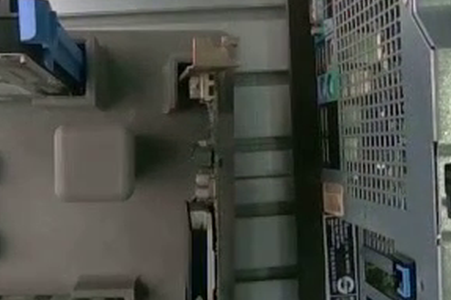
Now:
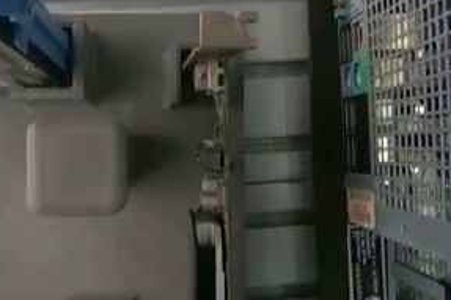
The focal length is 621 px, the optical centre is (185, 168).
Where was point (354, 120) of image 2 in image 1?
[327, 123]
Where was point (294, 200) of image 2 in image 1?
[278, 193]
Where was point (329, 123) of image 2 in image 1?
[307, 125]
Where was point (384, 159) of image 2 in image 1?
[352, 157]
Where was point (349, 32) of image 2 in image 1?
[324, 47]
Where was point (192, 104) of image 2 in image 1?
[188, 110]
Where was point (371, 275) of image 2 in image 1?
[344, 258]
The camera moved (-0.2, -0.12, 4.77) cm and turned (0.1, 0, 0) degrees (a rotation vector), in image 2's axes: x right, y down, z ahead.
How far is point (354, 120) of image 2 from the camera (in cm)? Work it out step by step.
Same point in image 1: (327, 123)
Lens distortion: small
Corrected for the turn = (327, 123) rotated by (-0.1, 0, 0) degrees = (327, 124)
Shift in x = 327 − 354 = -27 px
Pixels from centre = 327 − 185 = 142 px
Depth = (focal length × move right − pixels from centre × move ahead) ÷ shift = (621 × (-0.2) − 142 × 4.77) ÷ (-27) = (-124.2 − 677.34) ÷ (-27) = -801.54 ÷ (-27) = 29.7 cm
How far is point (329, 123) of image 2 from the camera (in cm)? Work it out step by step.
Same point in image 1: (307, 125)
Lens distortion: small
Corrected for the turn = (307, 125) rotated by (-0.1, 0, 0) degrees = (307, 126)
Shift in x = 307 − 329 = -22 px
Pixels from centre = 307 − 185 = 122 px
Depth = (focal length × move right − pixels from centre × move ahead) ÷ shift = (621 × (-0.2) − 122 × 4.77) ÷ (-22) = (-124.2 − 581.94) ÷ (-22) = -706.14 ÷ (-22) = 32.1 cm
